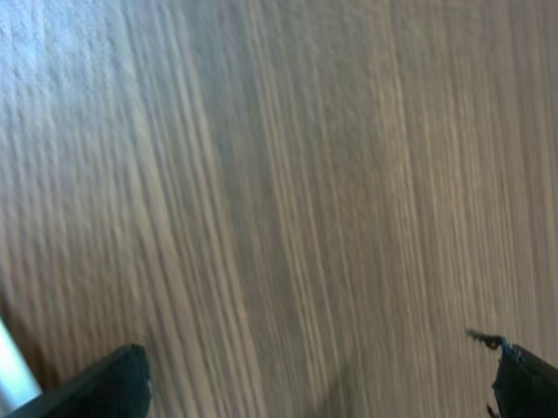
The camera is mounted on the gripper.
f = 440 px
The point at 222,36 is 0.0 cm above the table.
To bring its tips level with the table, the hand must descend 3.6 cm.
